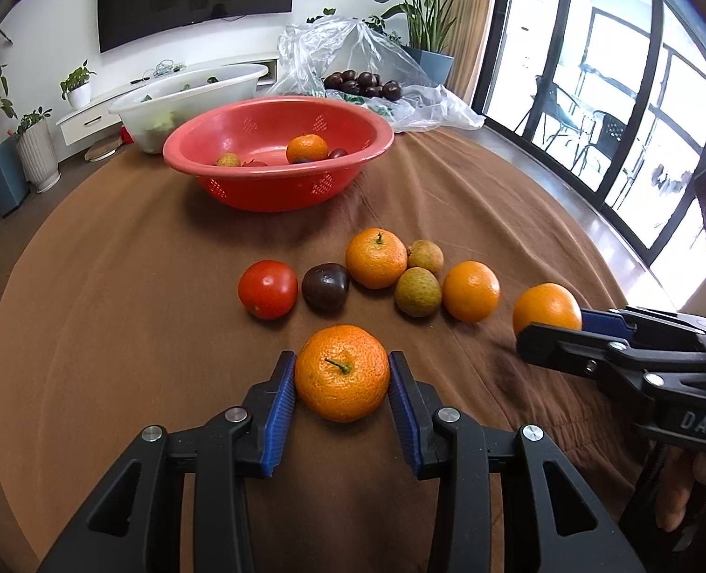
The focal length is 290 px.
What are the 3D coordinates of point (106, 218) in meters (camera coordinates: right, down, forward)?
(-0.243, -0.068, 0.201)

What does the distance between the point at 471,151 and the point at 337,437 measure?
41.0 centimetres

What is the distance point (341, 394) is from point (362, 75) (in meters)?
0.43

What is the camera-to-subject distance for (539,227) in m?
0.27

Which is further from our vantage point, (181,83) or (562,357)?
(181,83)

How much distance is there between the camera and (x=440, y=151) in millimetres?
347

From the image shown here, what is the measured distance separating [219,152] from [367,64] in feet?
1.04

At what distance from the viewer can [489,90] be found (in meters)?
2.08

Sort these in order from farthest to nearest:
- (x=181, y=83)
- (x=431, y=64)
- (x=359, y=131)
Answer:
(x=431, y=64)
(x=181, y=83)
(x=359, y=131)

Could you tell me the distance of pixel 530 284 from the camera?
198mm

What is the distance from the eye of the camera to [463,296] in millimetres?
157

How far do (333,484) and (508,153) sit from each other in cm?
243.6

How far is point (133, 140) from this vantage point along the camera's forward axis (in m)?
0.27

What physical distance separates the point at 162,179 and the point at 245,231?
0.15 meters

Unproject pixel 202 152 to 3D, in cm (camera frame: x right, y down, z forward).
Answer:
(-14.2, -12.9, 22.7)

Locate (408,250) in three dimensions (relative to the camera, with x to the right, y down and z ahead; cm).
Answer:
(3.5, -2.3, 18.2)

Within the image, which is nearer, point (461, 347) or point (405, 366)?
point (405, 366)

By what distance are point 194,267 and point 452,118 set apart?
0.32m

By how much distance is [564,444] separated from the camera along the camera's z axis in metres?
0.12

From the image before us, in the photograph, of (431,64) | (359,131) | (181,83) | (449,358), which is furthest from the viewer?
(431,64)

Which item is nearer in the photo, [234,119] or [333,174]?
[333,174]

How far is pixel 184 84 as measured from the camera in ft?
1.11

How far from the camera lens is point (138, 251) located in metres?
0.18
